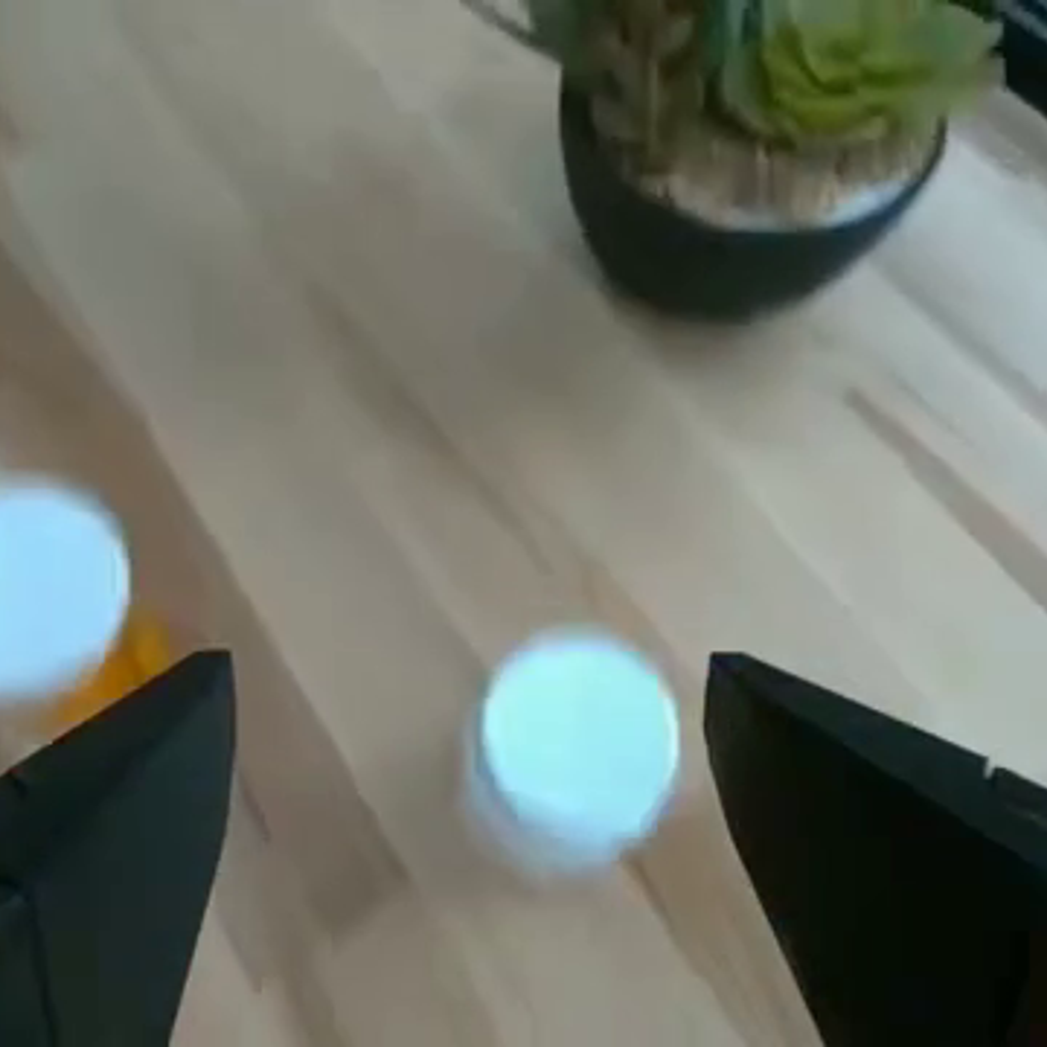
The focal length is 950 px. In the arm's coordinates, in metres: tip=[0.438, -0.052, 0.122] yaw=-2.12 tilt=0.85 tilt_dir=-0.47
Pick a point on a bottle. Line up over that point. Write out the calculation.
Bottle: at (577, 737)
Going straight down, the gripper lands at: (488, 801)
Error right in the picture ≈ 0.015 m
Error up in the picture ≈ 0.009 m
Picture right, in the arm's axes = (cos(yaw), sin(yaw)) = (cos(-2.12), sin(-2.12)) = (-0.522, -0.853)
Picture up, in the arm's axes = (-sin(yaw), cos(yaw)) = (0.853, -0.522)
Move = error right · picture right + error up · picture up = 0.015 · (-0.522, -0.853) + 0.009 · (0.853, -0.522) = (0.000, -0.017) m
New position = tip + move = (0.438, -0.052) + (0.000, -0.017) = (0.438, -0.069) m
Distance to move = √(0.000² + (-0.017)²) = 0.017 m
Lined up before the move (within 0.02 m)? 0.017 < 0.02, so yes
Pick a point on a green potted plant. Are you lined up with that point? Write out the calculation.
Green potted plant: at (760, 117)
Going straight down, the gripper lands at: (488, 801)
Error right in the picture ≈ 0.074 m
Error up in the picture ≈ 0.164 m
Picture right, in the arm's axes = (cos(yaw), sin(yaw)) = (cos(-2.12), sin(-2.12)) = (-0.522, -0.853)
Picture up, in the arm's axes = (-sin(yaw), cos(yaw)) = (0.853, -0.522)
Move = error right · picture right + error up · picture up = 0.074 · (-0.522, -0.853) + 0.164 · (0.853, -0.522) = (0.101, -0.149) m
New position = tip + move = (0.438, -0.052) + (0.101, -0.149) = (0.539, -0.201) m
Distance to move = √(0.101² + (-0.149)²) = 0.180 m
Lined up (within 0.02 m)? 0.180 ≥ 0.02, so no
